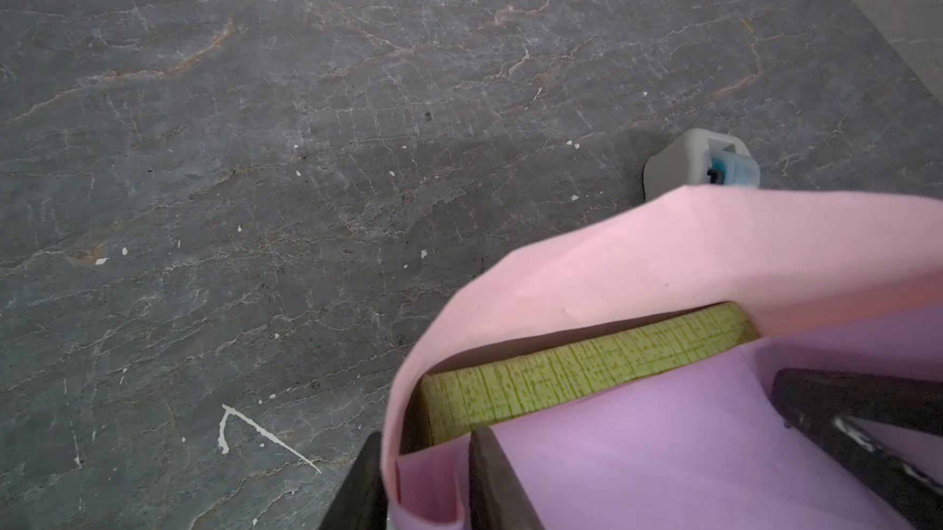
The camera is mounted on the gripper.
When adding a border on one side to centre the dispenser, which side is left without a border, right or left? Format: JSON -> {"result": "left"}
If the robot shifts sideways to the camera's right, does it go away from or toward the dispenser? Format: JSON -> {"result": "toward"}
